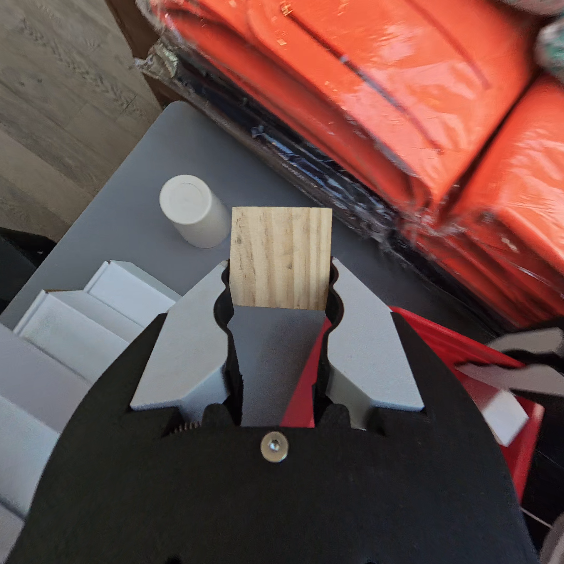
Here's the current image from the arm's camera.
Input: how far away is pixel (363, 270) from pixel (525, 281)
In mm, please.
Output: 188 mm.
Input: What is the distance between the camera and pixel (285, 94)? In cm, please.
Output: 22.8 cm.
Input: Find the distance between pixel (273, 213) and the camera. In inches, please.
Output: 4.4 in.
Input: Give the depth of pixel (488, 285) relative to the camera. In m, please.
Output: 0.293 m.
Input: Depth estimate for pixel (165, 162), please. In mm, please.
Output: 373 mm.
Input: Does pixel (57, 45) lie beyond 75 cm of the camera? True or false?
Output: True.
